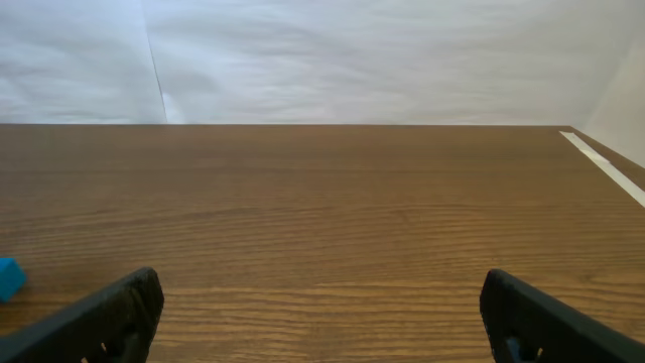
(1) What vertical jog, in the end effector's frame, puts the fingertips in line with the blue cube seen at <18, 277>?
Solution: Down: 0.143 m.
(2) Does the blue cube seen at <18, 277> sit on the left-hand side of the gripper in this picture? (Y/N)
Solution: Y
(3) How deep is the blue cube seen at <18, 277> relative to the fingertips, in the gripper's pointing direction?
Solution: Roughly 0.146 m.
